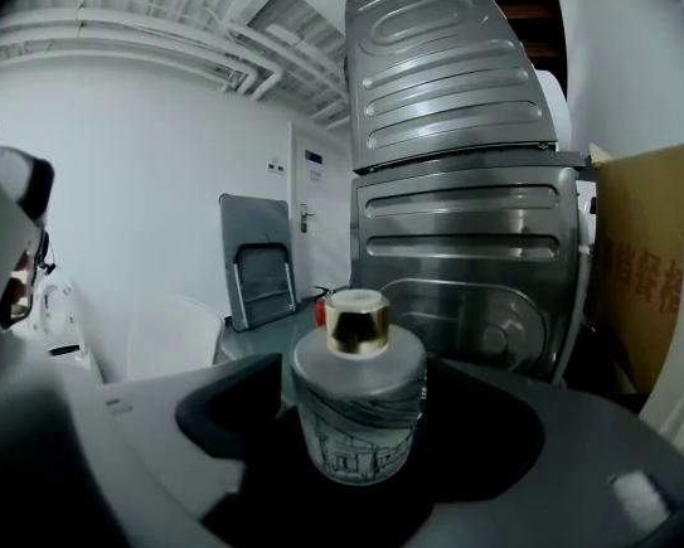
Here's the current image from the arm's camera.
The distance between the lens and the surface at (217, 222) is 1432 millimeters.
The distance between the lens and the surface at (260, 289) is 1559 millimeters.
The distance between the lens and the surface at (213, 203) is 1381 millimeters.
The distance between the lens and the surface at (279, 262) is 1697 millimeters.
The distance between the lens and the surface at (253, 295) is 1517 millimeters.
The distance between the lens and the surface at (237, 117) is 1362 millimeters.
